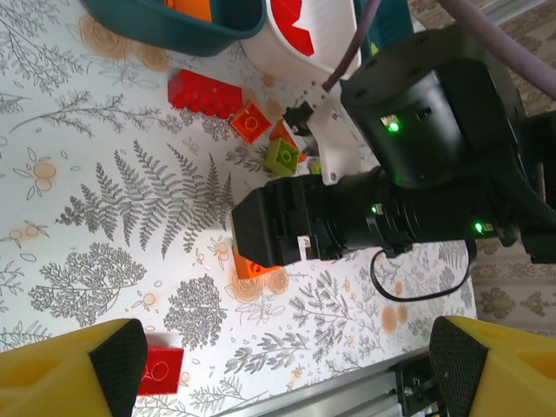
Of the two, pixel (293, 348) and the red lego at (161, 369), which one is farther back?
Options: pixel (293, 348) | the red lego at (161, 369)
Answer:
pixel (293, 348)
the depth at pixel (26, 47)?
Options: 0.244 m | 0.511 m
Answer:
0.244 m
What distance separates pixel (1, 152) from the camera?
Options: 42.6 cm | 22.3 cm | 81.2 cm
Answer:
22.3 cm
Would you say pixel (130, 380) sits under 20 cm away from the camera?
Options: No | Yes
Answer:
Yes
